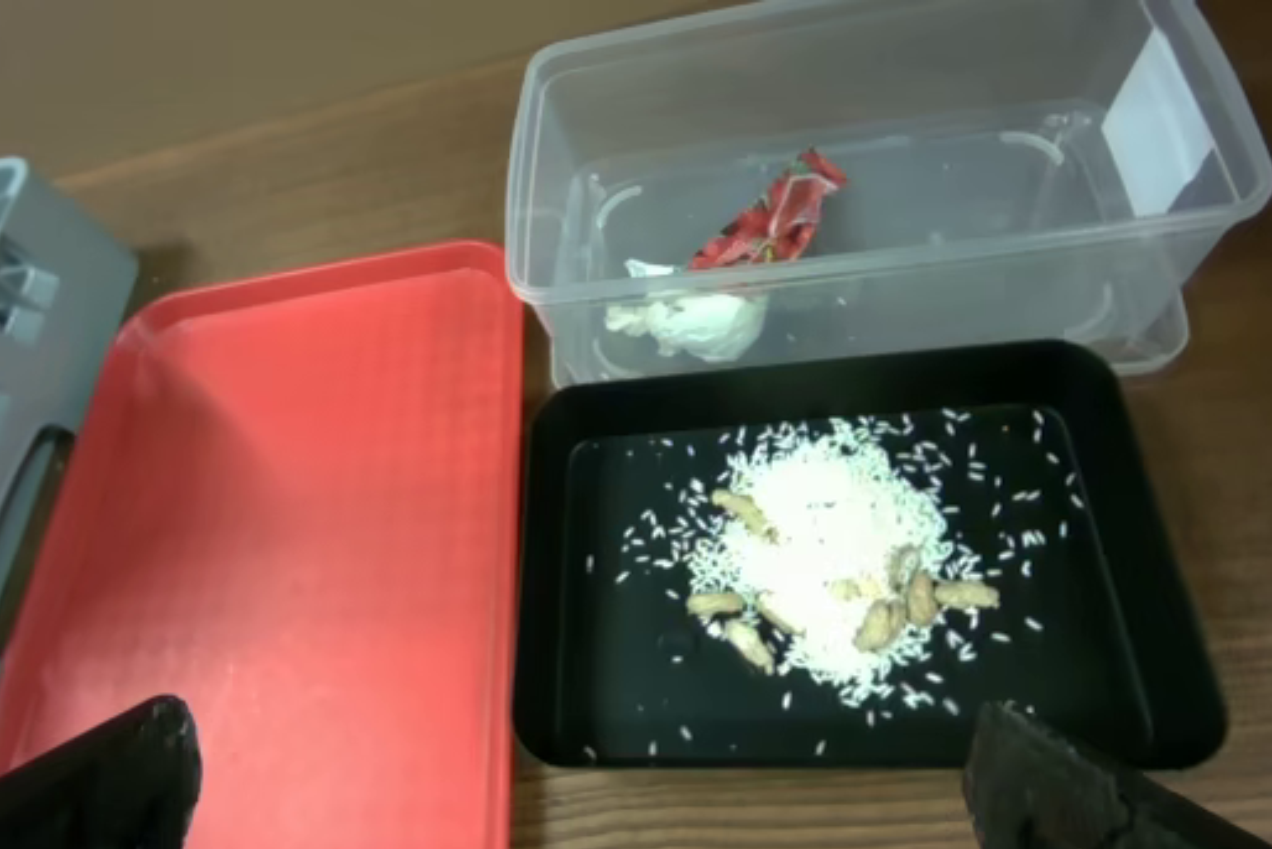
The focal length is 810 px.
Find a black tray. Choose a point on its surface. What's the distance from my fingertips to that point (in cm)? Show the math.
Where the fingertips would meet: at (579, 738), depth ≈ 9.5 cm
Black tray: at (1114, 676), depth ≈ 32.9 cm
Ahead = object depth - fingertip depth = 32.9 - 9.5 = 23.4 cm
Right of the fingertips ≈ 22.1 cm
Down from the fingertips ≈ 6.2 cm
Total distance = sqrt(ahead^2 + right^2 + down^2) = sqrt(23.4^2 + 22.1^2 + 6.2^2) = 32.8 cm
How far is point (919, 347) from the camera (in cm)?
39.7
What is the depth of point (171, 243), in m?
0.612
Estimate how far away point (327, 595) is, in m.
0.431
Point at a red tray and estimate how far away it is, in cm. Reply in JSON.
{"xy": [278, 558], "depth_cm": 44.9}
